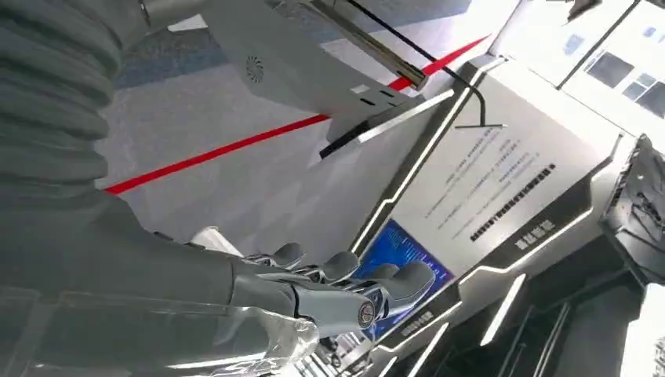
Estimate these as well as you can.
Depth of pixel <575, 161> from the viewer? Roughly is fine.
15 ft
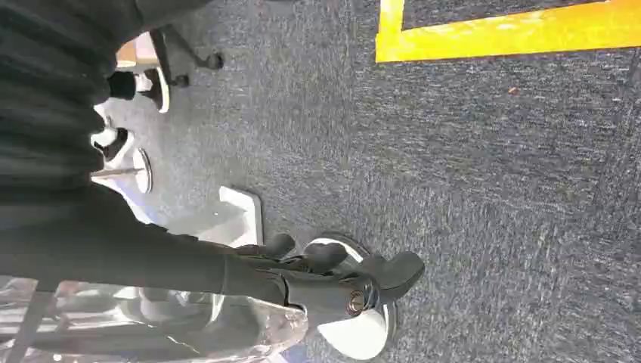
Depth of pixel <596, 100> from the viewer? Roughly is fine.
1 ft
